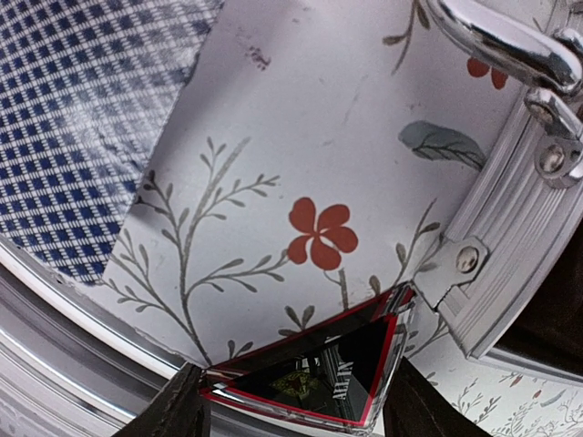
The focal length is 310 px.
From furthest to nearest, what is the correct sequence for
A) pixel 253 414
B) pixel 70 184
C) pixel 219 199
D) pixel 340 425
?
1. pixel 253 414
2. pixel 340 425
3. pixel 219 199
4. pixel 70 184

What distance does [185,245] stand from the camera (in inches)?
2.80

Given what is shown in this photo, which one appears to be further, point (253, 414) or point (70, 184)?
point (253, 414)

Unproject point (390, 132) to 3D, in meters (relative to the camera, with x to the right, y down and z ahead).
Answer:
(0.022, -0.019, 0.065)

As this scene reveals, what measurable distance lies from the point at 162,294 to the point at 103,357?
2.73 inches

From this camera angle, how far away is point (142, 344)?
10.7 cm

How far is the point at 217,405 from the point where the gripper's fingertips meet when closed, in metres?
0.06

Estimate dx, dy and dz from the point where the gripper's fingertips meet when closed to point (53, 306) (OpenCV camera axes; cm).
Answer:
(-9.8, -1.6, 0.3)

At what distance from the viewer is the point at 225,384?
8.2 cm

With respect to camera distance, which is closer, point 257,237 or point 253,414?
point 257,237

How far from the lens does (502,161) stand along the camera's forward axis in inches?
2.41

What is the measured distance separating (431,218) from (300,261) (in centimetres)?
3.5

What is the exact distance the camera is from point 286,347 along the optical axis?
0.08 metres

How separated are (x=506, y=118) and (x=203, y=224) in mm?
81

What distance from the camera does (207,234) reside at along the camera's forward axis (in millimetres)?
71

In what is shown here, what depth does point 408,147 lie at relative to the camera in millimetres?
67

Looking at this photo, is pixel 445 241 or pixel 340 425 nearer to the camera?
pixel 445 241

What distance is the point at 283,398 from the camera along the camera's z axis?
0.09 m

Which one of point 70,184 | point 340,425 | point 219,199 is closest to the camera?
point 70,184

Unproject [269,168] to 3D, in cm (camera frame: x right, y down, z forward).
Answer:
(-0.5, -1.0, 6.6)

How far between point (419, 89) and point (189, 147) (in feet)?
0.17

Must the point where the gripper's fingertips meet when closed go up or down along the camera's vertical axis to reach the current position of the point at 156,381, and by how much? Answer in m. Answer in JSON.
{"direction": "down", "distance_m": 0.021}

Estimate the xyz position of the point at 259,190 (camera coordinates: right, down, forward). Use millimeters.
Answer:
(-7, -6, 68)

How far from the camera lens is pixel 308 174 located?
6.7cm

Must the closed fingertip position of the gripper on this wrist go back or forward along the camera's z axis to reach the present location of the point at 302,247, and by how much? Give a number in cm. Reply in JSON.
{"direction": "back", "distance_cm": 2.0}
